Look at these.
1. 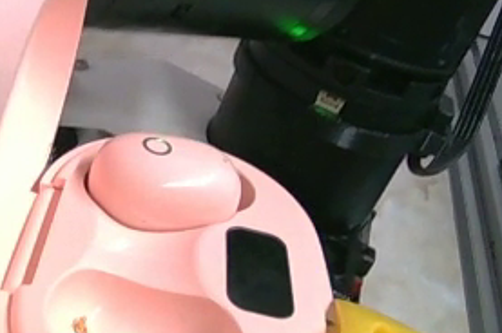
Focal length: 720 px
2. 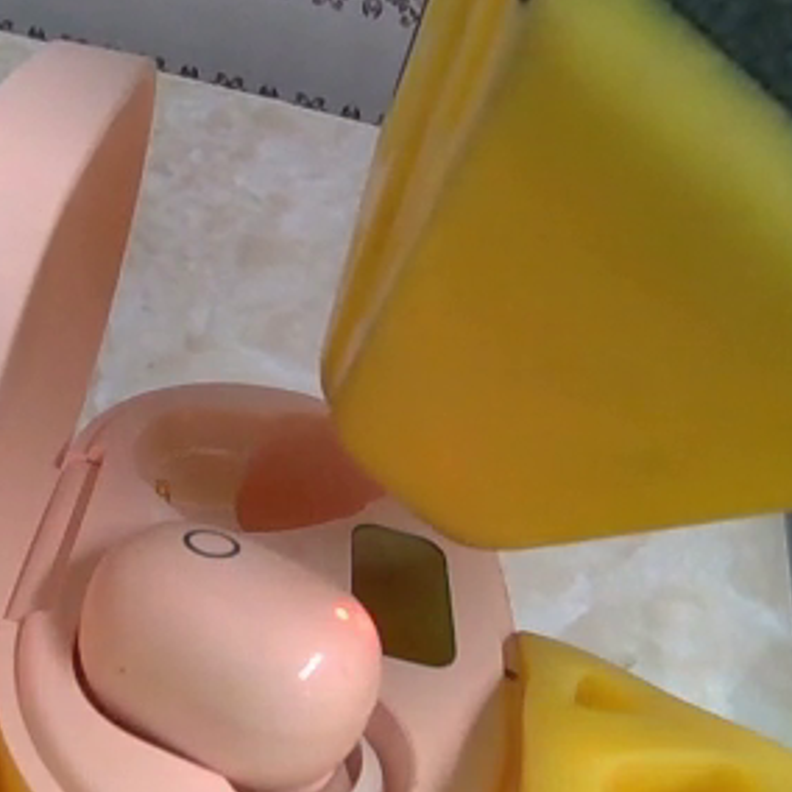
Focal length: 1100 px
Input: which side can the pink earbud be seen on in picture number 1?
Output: left
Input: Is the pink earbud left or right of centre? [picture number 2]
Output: left
